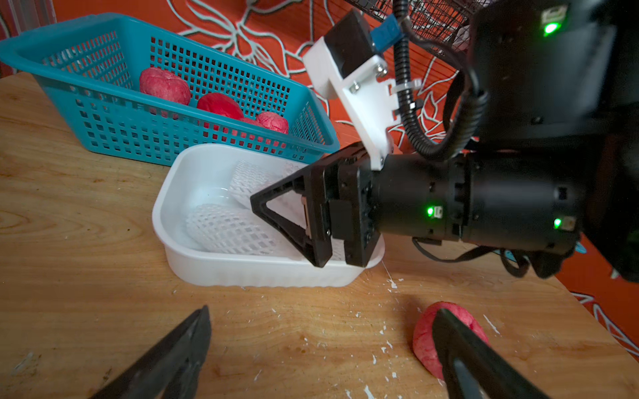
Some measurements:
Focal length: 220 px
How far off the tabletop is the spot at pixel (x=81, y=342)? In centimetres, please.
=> Around 0.0 centimetres
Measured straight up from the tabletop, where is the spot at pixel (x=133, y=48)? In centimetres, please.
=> Around 7.1 centimetres
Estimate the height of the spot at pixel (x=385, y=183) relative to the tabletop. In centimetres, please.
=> Around 17.2 centimetres
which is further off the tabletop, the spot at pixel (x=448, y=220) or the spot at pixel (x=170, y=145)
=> The spot at pixel (x=448, y=220)
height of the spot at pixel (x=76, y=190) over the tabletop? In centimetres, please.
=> Around 0.0 centimetres
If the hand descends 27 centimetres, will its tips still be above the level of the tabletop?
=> No
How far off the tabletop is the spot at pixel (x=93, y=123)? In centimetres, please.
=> Around 5.1 centimetres
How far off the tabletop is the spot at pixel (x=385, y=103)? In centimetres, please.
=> Around 20.9 centimetres
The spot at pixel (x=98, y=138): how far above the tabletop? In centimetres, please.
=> Around 3.0 centimetres
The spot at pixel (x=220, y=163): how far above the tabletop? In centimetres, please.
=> Around 4.7 centimetres
